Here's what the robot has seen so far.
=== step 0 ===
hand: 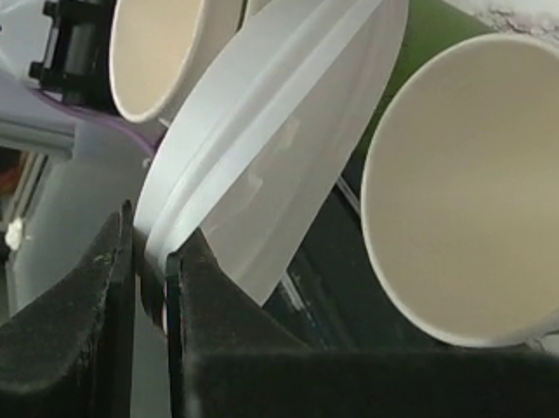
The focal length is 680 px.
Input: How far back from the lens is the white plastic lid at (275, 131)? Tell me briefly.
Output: 13.1 centimetres or so.
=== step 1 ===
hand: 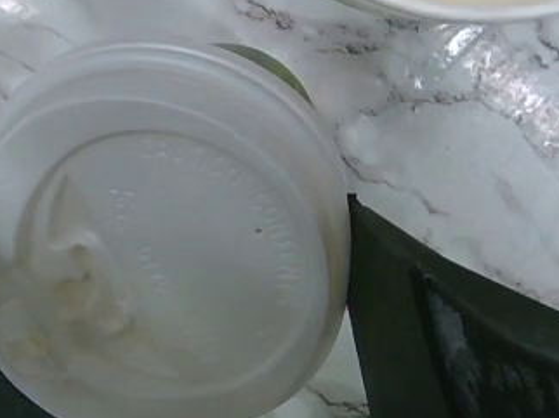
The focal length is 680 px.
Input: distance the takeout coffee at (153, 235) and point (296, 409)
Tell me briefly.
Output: 21.3 centimetres
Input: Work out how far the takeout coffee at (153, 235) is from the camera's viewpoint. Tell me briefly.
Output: It's 13.3 centimetres away.
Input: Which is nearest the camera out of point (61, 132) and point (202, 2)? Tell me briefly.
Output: Point (61, 132), by the look of it.
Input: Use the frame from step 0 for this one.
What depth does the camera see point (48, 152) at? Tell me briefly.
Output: Its depth is about 90.0 centimetres.
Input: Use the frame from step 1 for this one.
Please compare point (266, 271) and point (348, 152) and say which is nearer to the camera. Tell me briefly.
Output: Point (266, 271) is closer to the camera.
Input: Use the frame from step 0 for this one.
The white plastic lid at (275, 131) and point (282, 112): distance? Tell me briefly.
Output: Just about 0.4 centimetres.
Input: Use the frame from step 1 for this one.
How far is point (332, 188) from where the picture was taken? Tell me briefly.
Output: Point (332, 188) sits about 13.5 centimetres away.
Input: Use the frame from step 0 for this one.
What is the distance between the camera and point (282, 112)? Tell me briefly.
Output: 13.2 centimetres.
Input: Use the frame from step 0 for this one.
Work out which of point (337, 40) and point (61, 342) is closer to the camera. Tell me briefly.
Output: Point (61, 342) sits closer.
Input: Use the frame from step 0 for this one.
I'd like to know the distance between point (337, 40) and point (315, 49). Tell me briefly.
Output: About 0.5 centimetres apart.
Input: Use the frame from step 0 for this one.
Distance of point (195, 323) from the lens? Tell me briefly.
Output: 8.5 centimetres.
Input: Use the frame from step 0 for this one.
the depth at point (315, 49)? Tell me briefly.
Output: About 13.5 centimetres.
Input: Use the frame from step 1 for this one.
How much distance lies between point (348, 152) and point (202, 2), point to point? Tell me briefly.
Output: ~8.7 centimetres
